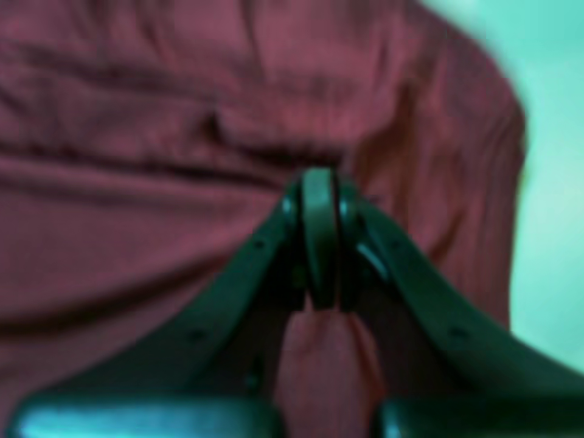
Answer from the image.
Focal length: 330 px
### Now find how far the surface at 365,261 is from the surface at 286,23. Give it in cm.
about 17.5 cm

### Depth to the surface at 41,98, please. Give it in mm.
about 182 mm

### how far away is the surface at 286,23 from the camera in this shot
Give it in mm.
about 202 mm

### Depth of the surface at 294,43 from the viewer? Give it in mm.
about 198 mm

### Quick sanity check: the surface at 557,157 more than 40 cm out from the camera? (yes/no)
no

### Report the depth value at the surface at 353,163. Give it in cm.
about 17.5 cm

